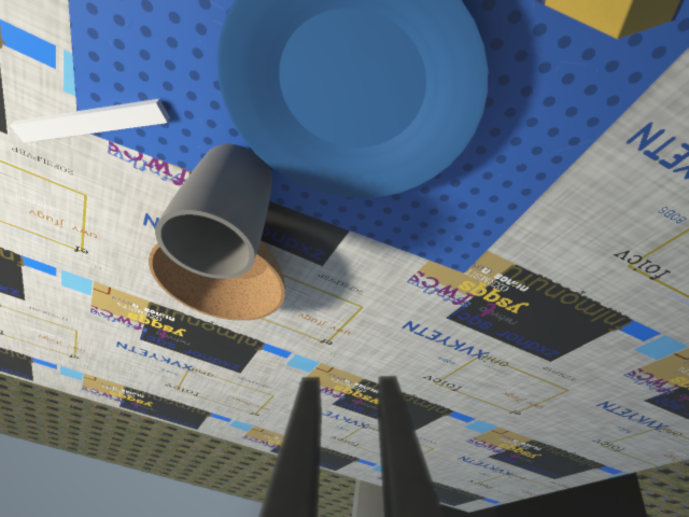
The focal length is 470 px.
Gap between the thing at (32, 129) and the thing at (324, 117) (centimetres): 6.5 cm
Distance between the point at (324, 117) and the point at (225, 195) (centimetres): 9.9 cm
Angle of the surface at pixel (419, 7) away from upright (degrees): 68 deg
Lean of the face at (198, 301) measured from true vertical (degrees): 19 deg
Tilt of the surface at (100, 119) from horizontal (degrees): 0 deg
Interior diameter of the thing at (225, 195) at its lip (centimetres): 7.1 cm
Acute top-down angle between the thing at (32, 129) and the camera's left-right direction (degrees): 13 deg
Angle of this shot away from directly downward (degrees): 50 deg
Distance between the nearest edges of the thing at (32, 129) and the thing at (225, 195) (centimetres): 4.0 cm
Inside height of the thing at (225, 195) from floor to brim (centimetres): 8.5 cm
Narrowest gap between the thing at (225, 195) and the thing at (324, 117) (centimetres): 1.2 cm
